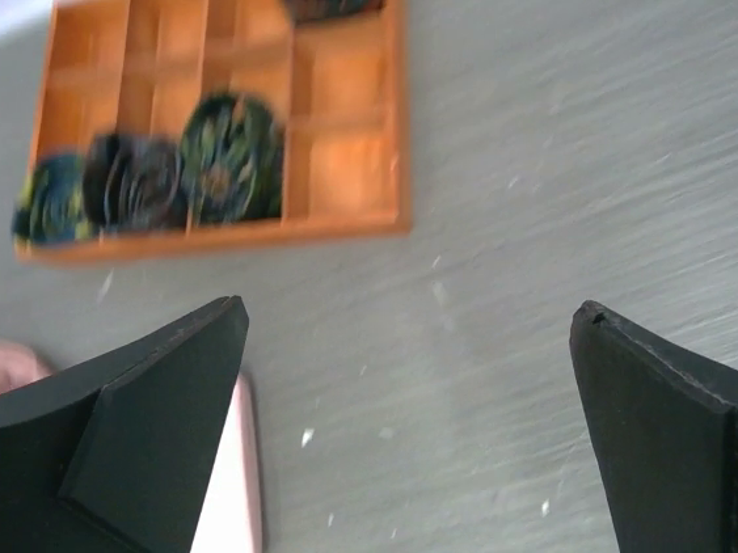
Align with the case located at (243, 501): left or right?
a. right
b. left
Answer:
b. left
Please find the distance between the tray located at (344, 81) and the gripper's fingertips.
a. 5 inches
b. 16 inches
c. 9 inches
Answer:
b. 16 inches
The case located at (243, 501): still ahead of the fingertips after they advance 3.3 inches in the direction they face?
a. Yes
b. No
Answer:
b. No
